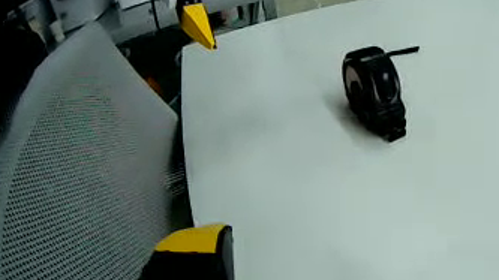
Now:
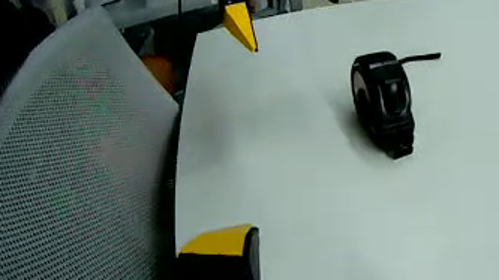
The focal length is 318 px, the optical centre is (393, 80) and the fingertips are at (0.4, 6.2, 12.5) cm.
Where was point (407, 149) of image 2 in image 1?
[401, 131]
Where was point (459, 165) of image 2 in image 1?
[448, 144]
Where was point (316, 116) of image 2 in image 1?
[311, 110]
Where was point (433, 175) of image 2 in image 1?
[425, 160]
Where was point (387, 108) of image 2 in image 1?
[380, 95]
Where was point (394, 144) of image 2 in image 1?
[389, 128]
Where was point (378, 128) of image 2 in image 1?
[372, 114]
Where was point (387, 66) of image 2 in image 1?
[376, 59]
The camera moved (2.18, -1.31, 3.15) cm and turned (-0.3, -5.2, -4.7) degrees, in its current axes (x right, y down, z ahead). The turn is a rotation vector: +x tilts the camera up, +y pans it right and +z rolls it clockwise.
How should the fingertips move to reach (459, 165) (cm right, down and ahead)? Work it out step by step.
In image 1: (448, 144)
Lens distortion: too large to triangulate
Depth ≈ 31.3 cm
Right of the camera ≈ 6.7 cm
Down from the camera ≈ 8.8 cm
Offset = (right, down, depth) − fingertips = (6.7, 8.8, 31.3) − (0.4, 6.2, 12.5) = (6.3, 2.6, 18.8) cm
Between the fingers? no
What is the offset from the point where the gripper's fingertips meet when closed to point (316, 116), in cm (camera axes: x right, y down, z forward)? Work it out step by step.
In image 1: (311, 110)
Lens distortion: small
Without the rotation = (311, 110) rotated by (0.3, 5.2, 4.7) degrees = (339, 102)
Disparity in x = 339 − 316 = 23 px
Pixels from centre = 339 − 393 = -54 px
Depth = (focal length × move right − pixels from centre × move ahead) / disparity = (318 × 2.18 − (-54) × 3.15) / 23 = (693.24 − (-170.1)) / 23 = 863.34 / 23 = 37.5 cm
Right of the camera ≈ -9.3 cm
Down from the camera ≈ 4.3 cm
Offset = (right, down, depth) − fingertips = (-9.3, 4.3, 37.5) − (0.4, 6.2, 12.5) = (-9.7, -1.9, 25.0) cm
Between the fingers? no
